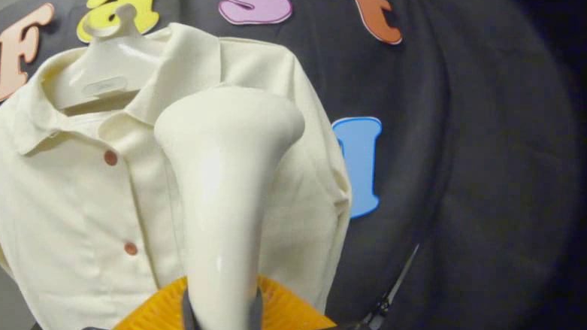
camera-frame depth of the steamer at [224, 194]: 4.1 inches
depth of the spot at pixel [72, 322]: 5.6 inches
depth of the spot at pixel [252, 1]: 19.7 inches
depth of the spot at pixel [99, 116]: 6.1 inches
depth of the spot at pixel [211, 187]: 4.1 inches
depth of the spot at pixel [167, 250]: 7.2 inches
